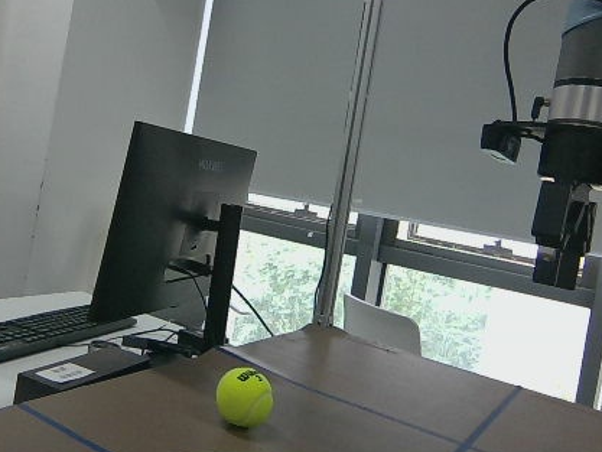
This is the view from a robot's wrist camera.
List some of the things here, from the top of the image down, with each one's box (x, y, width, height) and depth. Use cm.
black computer monitor: [90, 121, 167, 226], 117.9 cm
white chair: [344, 293, 78, 62], 219.7 cm
black box: [13, 347, 137, 57], 105.0 cm
yellow tennis ball: [217, 367, 56, 60], 77.9 cm

